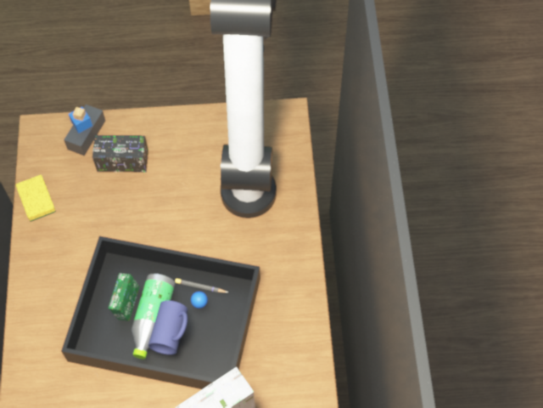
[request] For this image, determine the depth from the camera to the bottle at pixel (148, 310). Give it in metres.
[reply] 2.21 meters.
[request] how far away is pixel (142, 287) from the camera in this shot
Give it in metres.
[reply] 2.31 meters.
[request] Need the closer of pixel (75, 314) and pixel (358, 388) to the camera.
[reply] Pixel (75, 314).
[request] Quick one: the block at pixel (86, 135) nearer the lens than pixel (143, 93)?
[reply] Yep.
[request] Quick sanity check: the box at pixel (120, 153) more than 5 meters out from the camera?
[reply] Nope.
